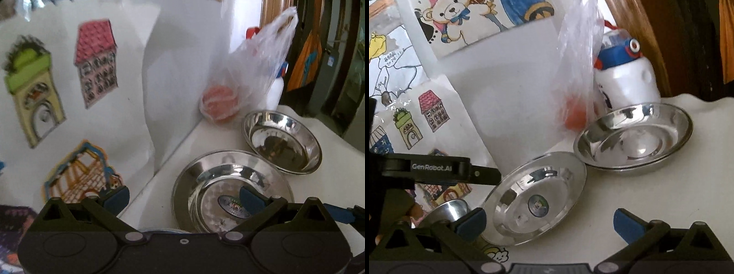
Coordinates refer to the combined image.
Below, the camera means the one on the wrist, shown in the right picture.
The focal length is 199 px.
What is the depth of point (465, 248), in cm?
6.5
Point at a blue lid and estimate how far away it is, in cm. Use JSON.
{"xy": [618, 56], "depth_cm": 27.5}
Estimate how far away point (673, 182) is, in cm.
18.2
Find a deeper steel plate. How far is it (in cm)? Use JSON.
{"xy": [633, 138], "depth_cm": 26.1}
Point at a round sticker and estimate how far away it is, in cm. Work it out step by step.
Position in the image: (537, 201)
Endpoints: (529, 210), (547, 201)
Span in the image = sqrt((547 - 529)^2 + (210 - 201)^2) = 20 px
Actual span ≈ 2.6 cm
Distance = focal length * actual span / span in the image = 199 * 2.6 / 20 = 25.9 cm
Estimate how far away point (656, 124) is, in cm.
25.1
